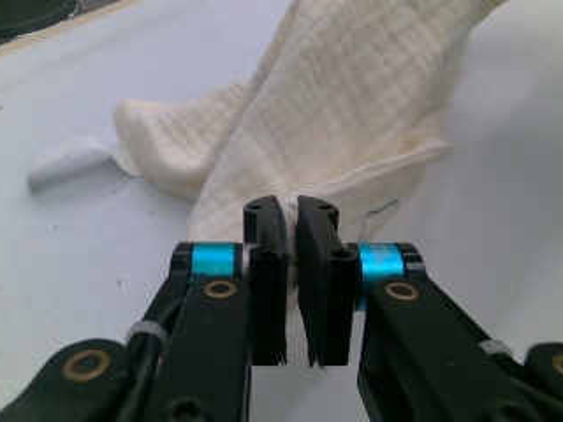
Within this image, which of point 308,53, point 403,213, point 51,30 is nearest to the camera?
point 308,53

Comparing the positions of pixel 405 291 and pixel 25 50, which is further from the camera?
pixel 25 50

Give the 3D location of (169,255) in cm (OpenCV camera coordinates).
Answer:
(-5.9, 2.4, 19.8)

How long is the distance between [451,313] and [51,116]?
314mm

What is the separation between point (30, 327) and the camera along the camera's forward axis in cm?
16.8

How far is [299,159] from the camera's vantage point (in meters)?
0.17

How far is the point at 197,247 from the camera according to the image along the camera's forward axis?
3.33 inches

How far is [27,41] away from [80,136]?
0.20 m

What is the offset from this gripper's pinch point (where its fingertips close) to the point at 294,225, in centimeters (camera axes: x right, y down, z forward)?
(0.3, -0.3, -0.6)

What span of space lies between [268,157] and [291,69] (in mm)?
40

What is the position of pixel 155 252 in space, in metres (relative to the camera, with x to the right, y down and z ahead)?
(-0.068, 0.022, 0.200)

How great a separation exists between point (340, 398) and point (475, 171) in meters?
0.17

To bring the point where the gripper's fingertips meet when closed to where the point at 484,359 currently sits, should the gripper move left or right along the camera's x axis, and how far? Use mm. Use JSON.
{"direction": "right", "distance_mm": 28}

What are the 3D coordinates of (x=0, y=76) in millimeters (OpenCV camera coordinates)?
(-256, -123, 326)

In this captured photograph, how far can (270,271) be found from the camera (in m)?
0.08

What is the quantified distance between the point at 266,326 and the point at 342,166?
0.380ft

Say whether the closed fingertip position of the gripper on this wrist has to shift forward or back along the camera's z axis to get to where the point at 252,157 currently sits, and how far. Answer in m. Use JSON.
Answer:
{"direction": "forward", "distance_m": 0.047}

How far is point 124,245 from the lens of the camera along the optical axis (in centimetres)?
20.2

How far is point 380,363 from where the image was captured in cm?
7.2

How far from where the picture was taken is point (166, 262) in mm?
195

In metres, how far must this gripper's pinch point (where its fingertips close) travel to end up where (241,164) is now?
0.06

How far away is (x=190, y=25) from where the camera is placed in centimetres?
40.1

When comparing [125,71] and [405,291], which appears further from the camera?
[125,71]

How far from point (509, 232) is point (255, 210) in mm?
174

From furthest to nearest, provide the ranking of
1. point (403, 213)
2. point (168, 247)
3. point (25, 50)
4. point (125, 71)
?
point (25, 50) → point (125, 71) → point (403, 213) → point (168, 247)

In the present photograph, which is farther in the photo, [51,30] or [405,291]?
[51,30]

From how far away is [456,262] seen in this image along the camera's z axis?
0.20 meters
